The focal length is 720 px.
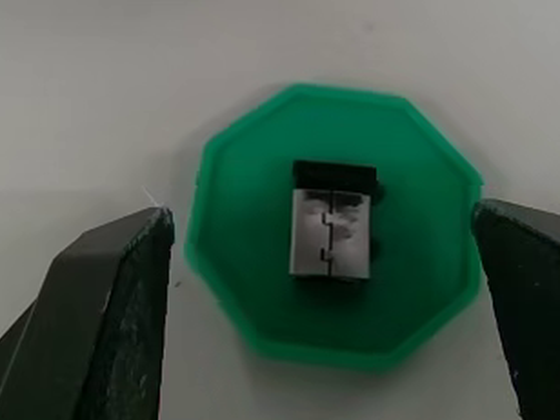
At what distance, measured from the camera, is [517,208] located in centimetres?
9.1

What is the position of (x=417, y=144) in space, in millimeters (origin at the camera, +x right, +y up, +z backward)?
(22, 11, -114)

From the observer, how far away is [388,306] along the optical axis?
103 mm

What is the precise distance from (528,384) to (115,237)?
0.165 feet

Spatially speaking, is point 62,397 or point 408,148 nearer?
point 62,397

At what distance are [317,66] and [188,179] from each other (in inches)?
1.19

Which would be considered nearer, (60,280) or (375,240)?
(60,280)

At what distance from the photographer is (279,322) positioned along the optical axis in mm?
101

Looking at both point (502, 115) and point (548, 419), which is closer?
point (548, 419)

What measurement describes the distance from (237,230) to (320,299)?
0.63 inches

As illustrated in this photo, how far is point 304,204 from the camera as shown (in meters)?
0.105

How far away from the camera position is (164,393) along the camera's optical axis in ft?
0.321

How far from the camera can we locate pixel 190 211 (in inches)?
4.31

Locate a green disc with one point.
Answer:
(253, 248)

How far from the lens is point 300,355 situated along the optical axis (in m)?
0.100

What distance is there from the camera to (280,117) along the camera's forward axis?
0.116 metres

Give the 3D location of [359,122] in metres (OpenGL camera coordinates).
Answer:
(0.013, 0.014, -0.116)

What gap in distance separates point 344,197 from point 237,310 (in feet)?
0.074
